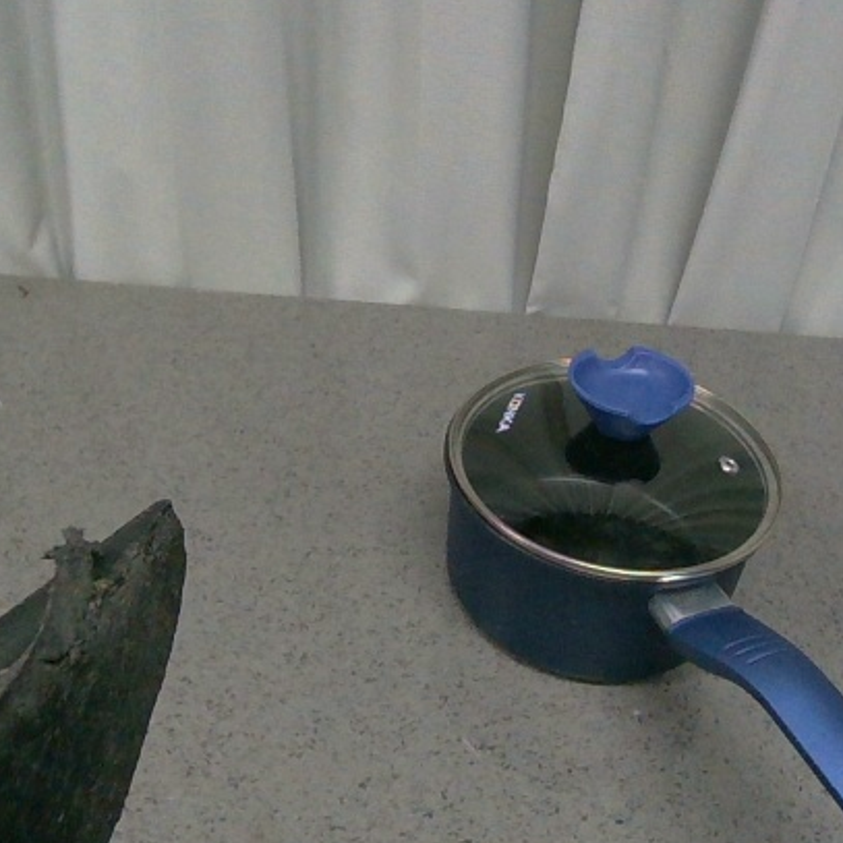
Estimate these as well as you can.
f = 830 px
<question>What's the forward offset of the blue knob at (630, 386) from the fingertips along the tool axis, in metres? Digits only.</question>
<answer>0.273</answer>
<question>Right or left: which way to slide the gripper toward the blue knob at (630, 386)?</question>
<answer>right</answer>
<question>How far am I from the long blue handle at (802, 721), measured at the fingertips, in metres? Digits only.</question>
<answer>0.242</answer>
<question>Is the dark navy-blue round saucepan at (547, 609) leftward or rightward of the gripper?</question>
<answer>right</answer>
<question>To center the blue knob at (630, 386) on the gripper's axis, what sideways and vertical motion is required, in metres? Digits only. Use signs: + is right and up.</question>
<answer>[0.081, -0.140]</answer>
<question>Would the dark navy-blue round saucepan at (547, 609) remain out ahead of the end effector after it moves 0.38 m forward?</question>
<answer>no</answer>
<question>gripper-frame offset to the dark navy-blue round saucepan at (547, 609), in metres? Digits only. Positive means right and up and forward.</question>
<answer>[0.038, -0.219, 0.202]</answer>
